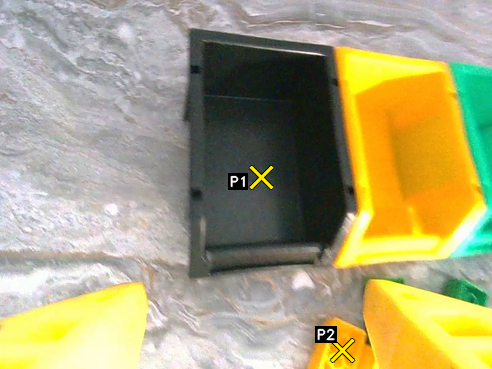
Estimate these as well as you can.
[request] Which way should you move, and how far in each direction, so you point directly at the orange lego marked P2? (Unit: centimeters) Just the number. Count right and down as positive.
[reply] [7.6, 16.3]
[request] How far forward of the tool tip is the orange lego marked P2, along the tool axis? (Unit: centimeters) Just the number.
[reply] 10.0
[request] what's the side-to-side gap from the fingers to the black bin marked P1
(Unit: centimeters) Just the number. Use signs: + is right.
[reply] 0.8
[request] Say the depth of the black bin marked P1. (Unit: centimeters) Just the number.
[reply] 28.8
